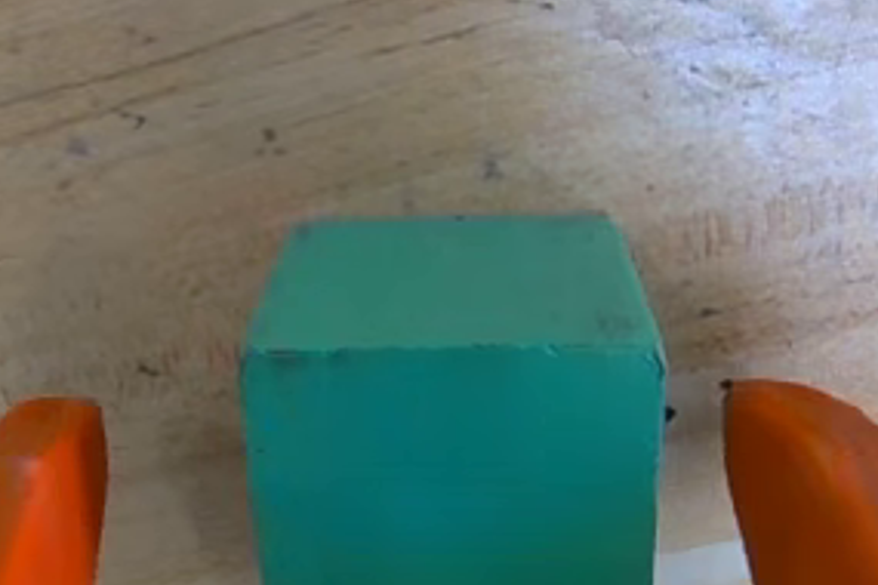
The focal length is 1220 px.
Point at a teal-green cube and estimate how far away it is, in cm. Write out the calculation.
Position in the image: (451, 374)
Edge pixels: (247, 454), (657, 454)
Span in the image = 657 - 247 = 410 px
True span ≈ 3.9 cm
Distance = focal length · true span / span in the image = 1220 · 3.9 / 410 = 11.6 cm
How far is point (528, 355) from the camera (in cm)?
11.3
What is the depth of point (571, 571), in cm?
12.2
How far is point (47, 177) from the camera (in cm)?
15.2
